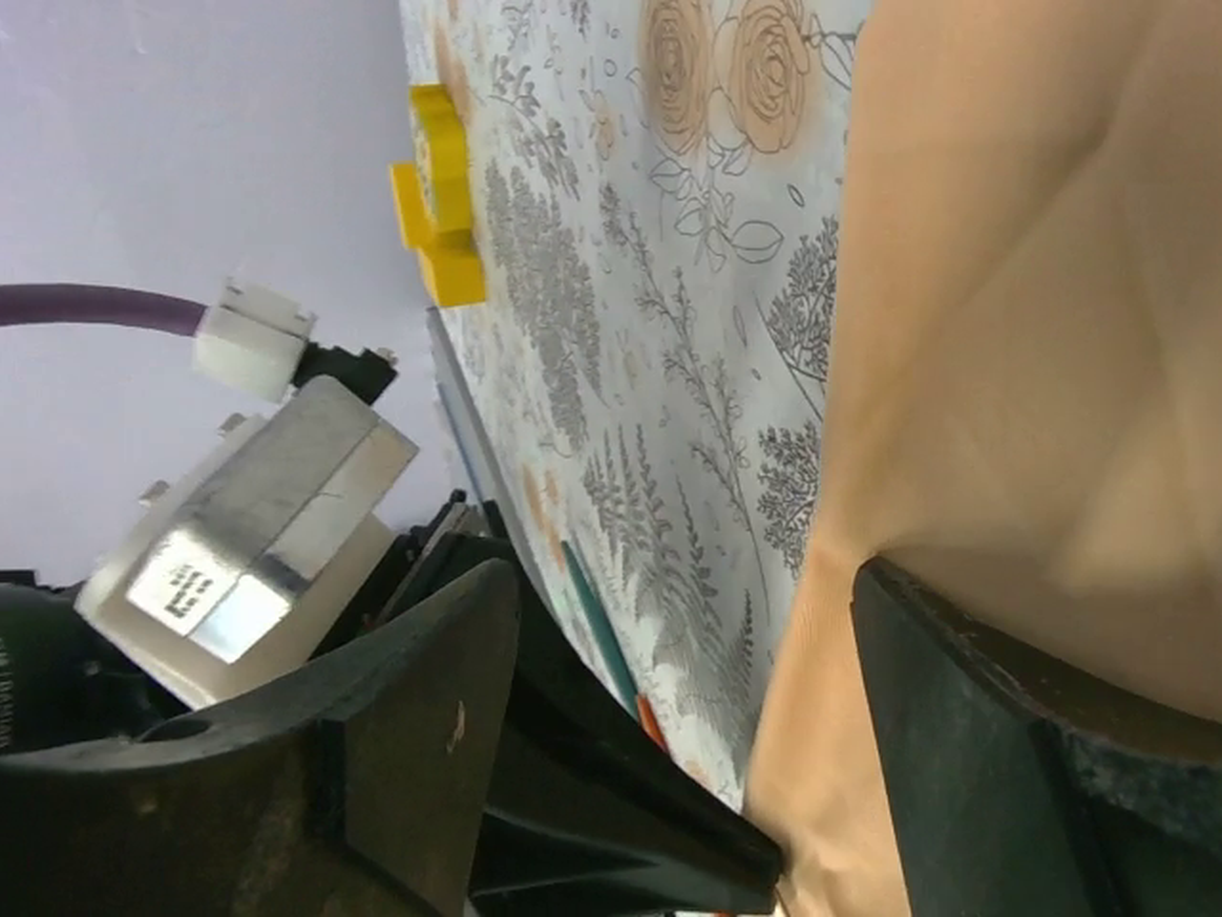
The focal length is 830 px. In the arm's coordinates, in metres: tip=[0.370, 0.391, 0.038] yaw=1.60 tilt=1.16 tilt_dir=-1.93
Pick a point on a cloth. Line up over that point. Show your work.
Cloth: at (1158, 421)
Spot straight below the gripper: (807, 535)
Offset right in the picture ~ 0.058 m
Offset up in the picture ~ 0.048 m
Picture right, in the arm's axes = (cos(yaw), sin(yaw)) = (cos(1.60), sin(1.60)) = (-0.029, 1.000)
Picture up, in the arm's axes = (-sin(yaw), cos(yaw)) = (-1.000, -0.029)
Move = offset right * picture right + offset up * picture up = 0.058 * (-0.029, 1.000) + 0.048 * (-1.000, -0.029) = (-0.050, 0.057) m
New position = tip + move = (0.370, 0.391) + (-0.050, 0.057) = (0.320, 0.448) m
Distance to move = sqrt((-0.050)**2 + 0.057**2) = 0.076 m
Lined up already (within 0.02 m)? 0.076 >= 0.02, so no
